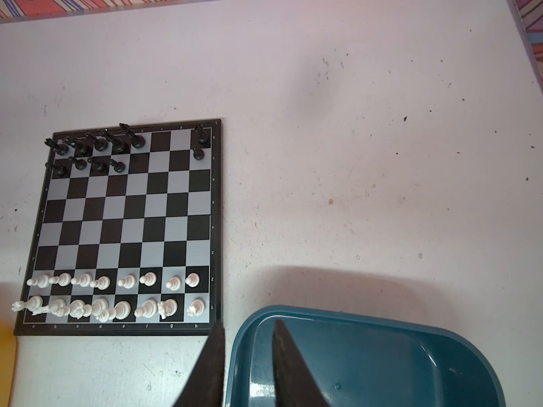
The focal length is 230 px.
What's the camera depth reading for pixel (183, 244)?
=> 298 millimeters
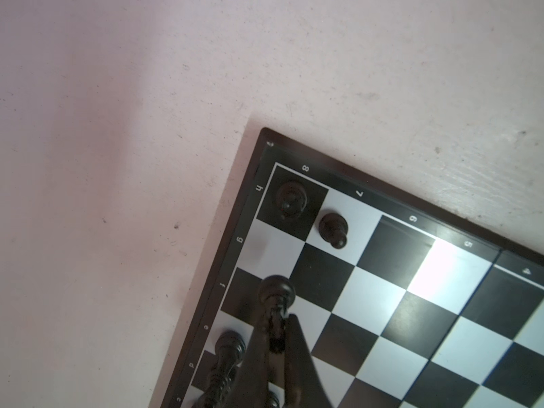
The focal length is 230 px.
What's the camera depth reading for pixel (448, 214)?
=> 122 millimeters
